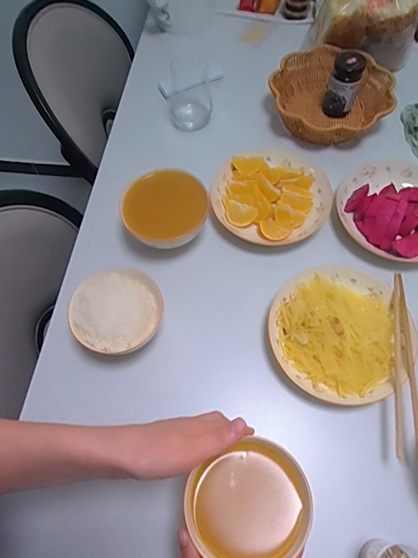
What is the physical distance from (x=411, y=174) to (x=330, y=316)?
352mm

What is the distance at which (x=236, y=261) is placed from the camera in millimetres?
687

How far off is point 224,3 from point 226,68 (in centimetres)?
29.0

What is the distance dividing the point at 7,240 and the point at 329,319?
1.740 ft

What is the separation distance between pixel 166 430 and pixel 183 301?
370 millimetres

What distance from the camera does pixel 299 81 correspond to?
2.751 ft

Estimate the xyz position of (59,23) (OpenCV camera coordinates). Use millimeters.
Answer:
(-322, -551, 834)

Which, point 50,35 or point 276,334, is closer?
point 276,334

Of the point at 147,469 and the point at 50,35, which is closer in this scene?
the point at 147,469

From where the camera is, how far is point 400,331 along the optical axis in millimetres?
548

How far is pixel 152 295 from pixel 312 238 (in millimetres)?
308

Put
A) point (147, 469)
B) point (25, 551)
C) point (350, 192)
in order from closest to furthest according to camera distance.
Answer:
point (147, 469)
point (25, 551)
point (350, 192)

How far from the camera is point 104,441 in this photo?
31.0 cm

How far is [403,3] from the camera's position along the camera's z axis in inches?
28.36

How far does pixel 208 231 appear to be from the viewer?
665 mm

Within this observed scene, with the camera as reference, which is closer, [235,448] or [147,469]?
[147,469]

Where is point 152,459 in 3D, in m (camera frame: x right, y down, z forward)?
(-0.047, 0.151, 0.309)

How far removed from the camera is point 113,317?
1.781 ft

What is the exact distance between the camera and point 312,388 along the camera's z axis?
0.52 metres

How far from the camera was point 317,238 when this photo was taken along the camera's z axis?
2.205 ft

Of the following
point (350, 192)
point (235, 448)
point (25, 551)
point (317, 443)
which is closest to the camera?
point (235, 448)

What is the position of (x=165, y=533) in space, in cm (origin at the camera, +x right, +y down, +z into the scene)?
(-5.8, 33.7, 48.7)

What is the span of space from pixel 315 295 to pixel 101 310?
0.32 meters
